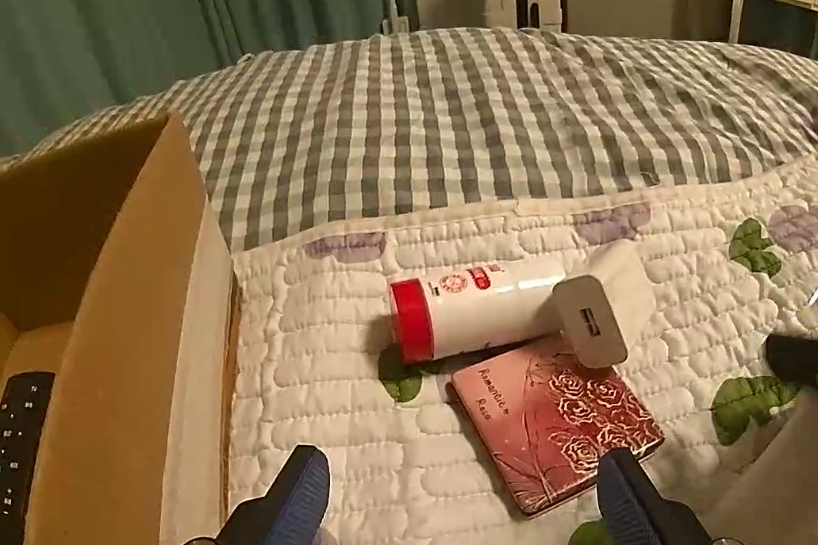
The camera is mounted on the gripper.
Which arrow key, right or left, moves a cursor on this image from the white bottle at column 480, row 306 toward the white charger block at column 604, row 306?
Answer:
right
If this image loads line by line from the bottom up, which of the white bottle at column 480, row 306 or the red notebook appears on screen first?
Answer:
the red notebook
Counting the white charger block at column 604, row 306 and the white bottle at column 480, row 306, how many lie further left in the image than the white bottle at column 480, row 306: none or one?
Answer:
none
